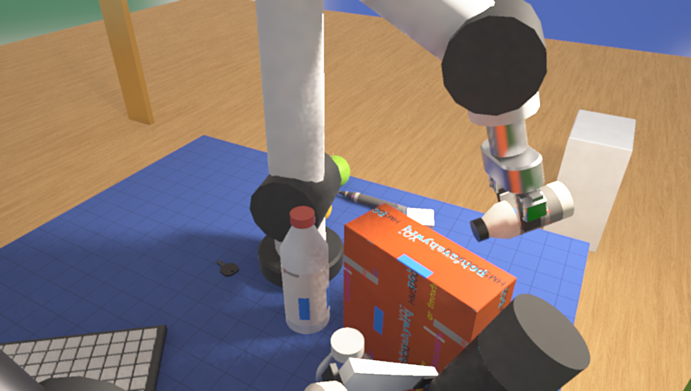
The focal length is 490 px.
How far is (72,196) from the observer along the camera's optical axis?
2.281 m

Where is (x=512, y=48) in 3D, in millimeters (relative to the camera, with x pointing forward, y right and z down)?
(475, 162, -143)

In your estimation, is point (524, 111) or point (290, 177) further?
point (290, 177)

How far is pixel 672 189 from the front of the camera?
92.78 inches

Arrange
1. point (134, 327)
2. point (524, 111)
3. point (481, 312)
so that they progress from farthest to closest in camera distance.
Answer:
point (134, 327)
point (524, 111)
point (481, 312)

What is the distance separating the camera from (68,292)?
2.399 ft

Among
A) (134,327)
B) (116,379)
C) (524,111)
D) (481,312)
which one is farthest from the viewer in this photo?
(134,327)

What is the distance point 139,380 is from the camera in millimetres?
586

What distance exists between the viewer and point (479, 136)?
2.831 meters

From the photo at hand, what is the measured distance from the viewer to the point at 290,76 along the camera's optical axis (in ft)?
1.911

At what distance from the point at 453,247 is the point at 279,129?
272 mm

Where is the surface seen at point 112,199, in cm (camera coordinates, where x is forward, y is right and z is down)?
(94.4, -44.8, 0.7)

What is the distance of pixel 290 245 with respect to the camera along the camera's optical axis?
602 millimetres

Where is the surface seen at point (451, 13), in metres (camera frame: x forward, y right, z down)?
(0.493, 0.106, -0.183)

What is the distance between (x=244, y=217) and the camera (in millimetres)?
896

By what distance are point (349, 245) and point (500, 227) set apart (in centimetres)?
21.6

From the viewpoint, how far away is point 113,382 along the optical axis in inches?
23.02

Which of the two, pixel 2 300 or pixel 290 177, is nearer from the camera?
pixel 290 177

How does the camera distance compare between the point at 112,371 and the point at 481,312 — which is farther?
the point at 112,371

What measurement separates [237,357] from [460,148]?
2.257m

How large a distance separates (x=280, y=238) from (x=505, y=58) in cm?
38.5

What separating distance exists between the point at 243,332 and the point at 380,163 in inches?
76.83

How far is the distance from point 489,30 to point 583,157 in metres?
1.511
